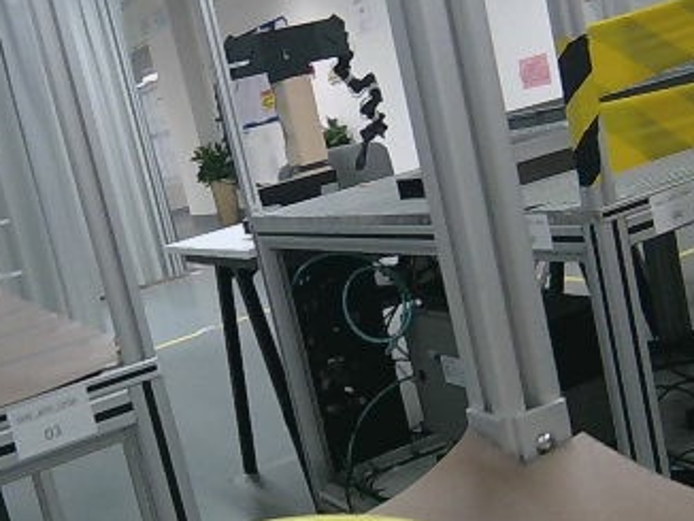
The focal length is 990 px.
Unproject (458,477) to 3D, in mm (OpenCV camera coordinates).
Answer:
(49, 96, 441)

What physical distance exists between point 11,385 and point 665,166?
0.93 m

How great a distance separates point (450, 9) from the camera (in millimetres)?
407

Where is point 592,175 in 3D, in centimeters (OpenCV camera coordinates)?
(31.1, -10.8, 129.3)

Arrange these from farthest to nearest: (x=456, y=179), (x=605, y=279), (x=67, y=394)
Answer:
(x=605, y=279) > (x=67, y=394) > (x=456, y=179)

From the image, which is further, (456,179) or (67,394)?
(67,394)

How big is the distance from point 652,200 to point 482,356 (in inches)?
37.19

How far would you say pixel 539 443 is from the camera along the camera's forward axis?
17.51 inches

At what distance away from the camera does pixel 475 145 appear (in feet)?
1.38

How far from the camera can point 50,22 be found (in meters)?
0.95

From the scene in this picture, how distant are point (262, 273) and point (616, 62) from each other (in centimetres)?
120.3

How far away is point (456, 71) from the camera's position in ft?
1.34

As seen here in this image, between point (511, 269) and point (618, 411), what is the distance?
98.5cm

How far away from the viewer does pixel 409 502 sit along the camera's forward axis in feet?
1.42

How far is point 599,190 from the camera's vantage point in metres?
1.29

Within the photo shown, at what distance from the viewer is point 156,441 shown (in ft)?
3.33

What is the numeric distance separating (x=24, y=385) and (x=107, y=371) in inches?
3.95

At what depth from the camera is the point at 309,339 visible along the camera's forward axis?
242.8 centimetres

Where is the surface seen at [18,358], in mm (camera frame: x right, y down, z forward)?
(-408, 121, 1194)

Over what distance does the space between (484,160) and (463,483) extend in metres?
0.14

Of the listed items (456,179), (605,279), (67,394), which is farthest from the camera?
(605,279)
